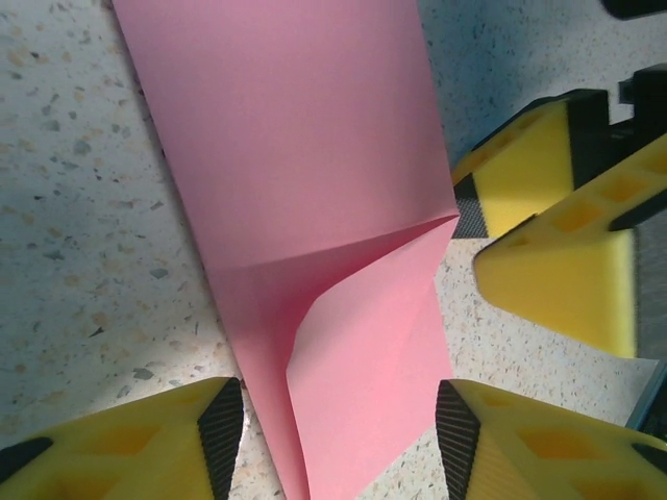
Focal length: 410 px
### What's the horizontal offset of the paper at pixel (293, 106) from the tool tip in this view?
Estimate: 15 mm to the left.

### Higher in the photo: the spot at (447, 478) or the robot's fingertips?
The robot's fingertips are higher in the photo.

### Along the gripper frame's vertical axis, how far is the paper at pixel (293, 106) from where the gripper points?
Target offset 55 mm up.

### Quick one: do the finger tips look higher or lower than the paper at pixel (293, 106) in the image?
In the image, the finger tips appear lower than the paper at pixel (293, 106).

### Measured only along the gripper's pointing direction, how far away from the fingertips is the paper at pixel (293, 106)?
Estimated 68 mm.

